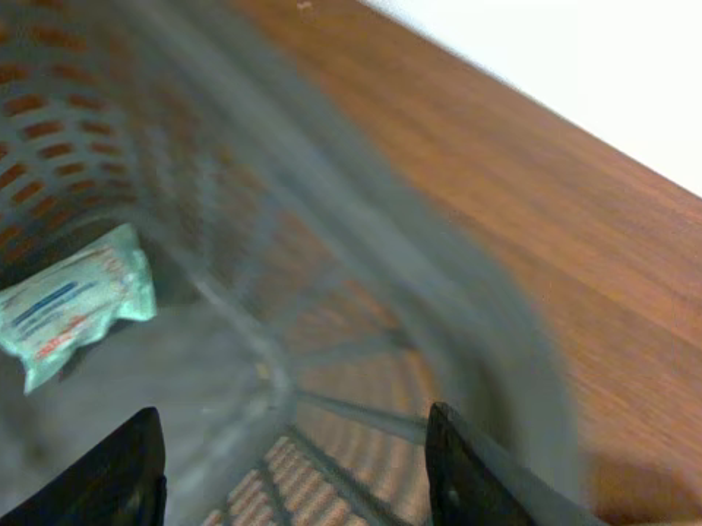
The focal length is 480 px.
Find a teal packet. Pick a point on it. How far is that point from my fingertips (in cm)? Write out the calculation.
Where the fingertips would meet: at (293, 432), depth: about 9.5 cm
Teal packet: at (51, 314), depth: about 32.7 cm
Forward = object depth - fingertip depth = 32.7 - 9.5 = 23.2 cm
Right of the fingertips: about -17.0 cm
Down from the fingertips: about 0.1 cm
Distance = sqrt(forward^2 + right^2 + down^2) = sqrt(23.2^2 + (-17.0)^2 + 0.1^2) = 28.8 cm
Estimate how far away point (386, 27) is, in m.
0.482
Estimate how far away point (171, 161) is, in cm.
24.0
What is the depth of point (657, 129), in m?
0.441
